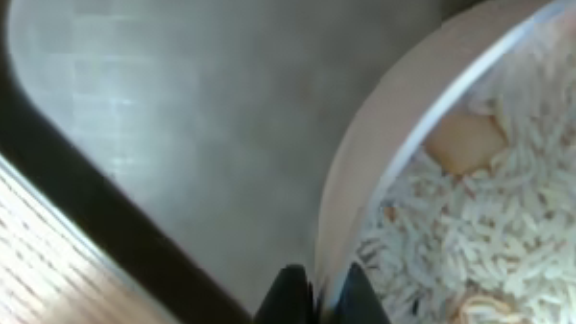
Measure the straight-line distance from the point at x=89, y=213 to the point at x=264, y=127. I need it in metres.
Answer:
0.063 m
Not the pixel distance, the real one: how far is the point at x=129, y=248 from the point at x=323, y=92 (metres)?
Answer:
0.081 m
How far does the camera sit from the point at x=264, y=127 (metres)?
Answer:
0.199 m
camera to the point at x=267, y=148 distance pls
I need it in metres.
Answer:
0.201 m
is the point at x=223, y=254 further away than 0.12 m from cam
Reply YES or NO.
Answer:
YES
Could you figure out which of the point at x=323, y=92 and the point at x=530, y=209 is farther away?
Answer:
the point at x=323, y=92
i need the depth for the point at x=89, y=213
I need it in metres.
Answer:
0.205 m
